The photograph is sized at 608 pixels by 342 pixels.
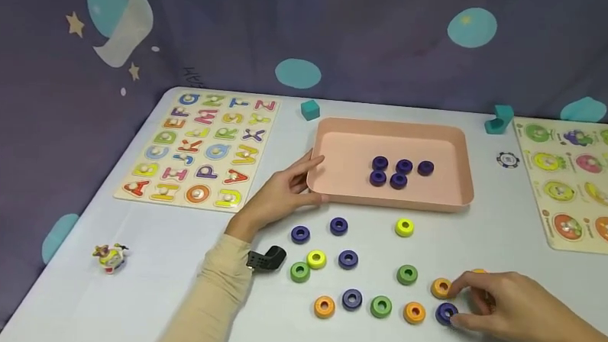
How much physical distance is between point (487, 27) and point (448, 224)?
359mm

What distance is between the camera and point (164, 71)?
75.1 cm

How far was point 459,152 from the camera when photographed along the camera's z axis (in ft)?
2.038

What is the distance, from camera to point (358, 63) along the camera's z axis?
2.176ft

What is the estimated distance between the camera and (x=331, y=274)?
53.3 centimetres

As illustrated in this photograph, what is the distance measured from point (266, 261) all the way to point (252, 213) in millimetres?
77

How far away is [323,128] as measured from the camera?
0.691 m

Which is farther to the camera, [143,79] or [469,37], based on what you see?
[143,79]

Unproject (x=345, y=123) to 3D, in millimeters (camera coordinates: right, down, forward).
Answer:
(81, -102, 687)

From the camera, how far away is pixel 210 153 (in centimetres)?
67.8

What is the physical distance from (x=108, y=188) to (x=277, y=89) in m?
0.374

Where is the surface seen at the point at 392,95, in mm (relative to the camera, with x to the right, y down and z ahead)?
(182, -173, 717)

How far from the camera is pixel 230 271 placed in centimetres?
47.9

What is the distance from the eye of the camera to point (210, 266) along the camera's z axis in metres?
0.482

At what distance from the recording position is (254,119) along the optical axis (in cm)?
72.5

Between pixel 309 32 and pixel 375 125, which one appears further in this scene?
pixel 375 125

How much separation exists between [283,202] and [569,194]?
1.550 ft

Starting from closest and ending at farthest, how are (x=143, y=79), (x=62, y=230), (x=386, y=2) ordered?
(x=386, y=2) < (x=62, y=230) < (x=143, y=79)

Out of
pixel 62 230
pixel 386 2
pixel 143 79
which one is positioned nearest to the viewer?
pixel 386 2

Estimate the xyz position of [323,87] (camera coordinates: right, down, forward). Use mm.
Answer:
(42, -193, 730)

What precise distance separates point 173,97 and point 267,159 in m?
0.279

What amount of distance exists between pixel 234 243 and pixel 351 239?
0.592 ft

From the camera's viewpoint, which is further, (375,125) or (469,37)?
(375,125)
